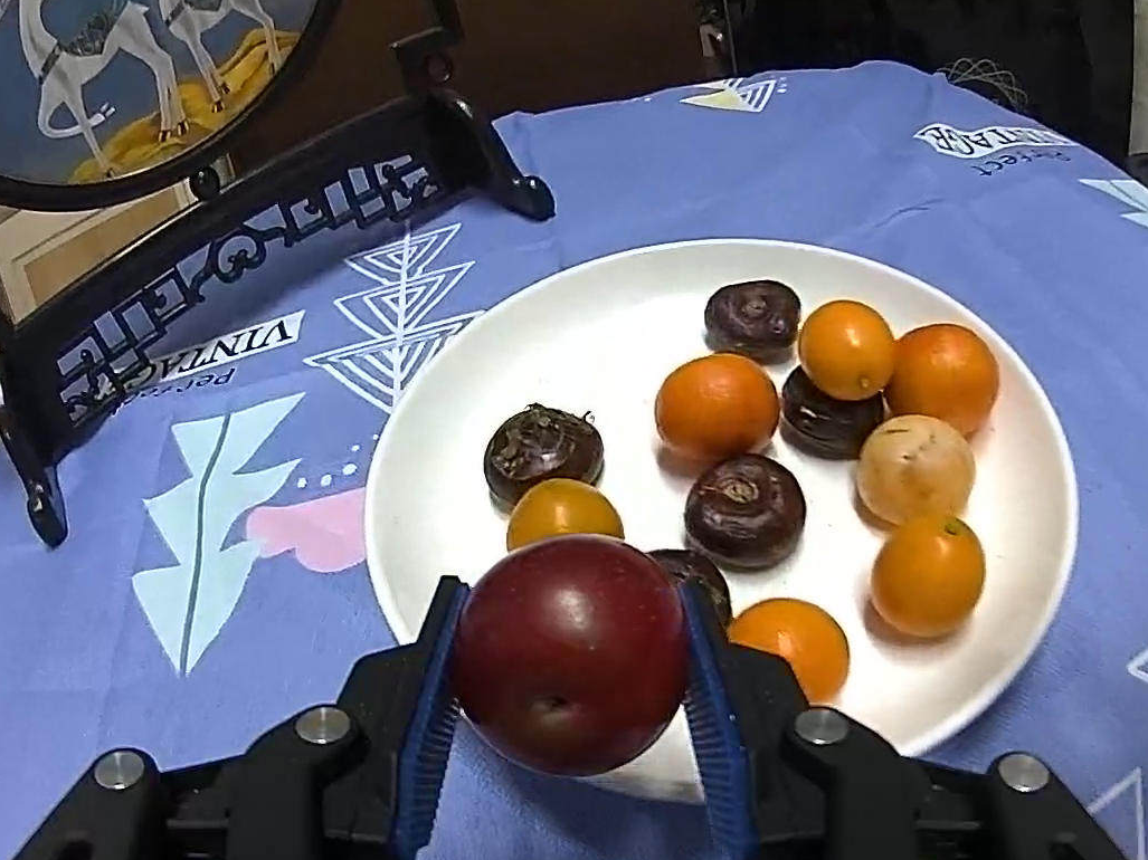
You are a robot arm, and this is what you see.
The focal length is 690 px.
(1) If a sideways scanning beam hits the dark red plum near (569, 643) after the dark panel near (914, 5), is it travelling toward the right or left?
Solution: left
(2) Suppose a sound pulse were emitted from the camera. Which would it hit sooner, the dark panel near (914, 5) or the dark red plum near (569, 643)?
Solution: the dark red plum
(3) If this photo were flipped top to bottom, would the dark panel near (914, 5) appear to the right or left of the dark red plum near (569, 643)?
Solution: right
